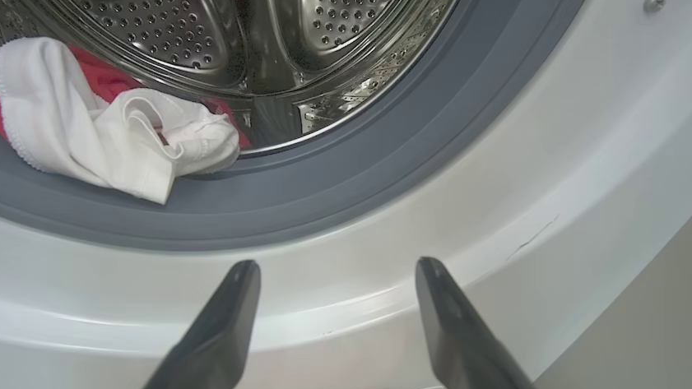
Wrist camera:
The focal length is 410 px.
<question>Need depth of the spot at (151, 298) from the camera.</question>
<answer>Depth: 9.7 inches.</answer>
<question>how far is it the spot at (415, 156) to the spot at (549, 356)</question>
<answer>The distance is about 10.9 inches.</answer>
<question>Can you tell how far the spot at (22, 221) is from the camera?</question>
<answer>Maybe 7.6 inches.</answer>
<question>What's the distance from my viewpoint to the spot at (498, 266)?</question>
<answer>Around 9.8 inches.</answer>
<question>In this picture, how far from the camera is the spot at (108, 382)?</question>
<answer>I'd estimate 10.8 inches.</answer>
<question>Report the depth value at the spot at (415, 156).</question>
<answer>Maybe 8.0 inches.</answer>
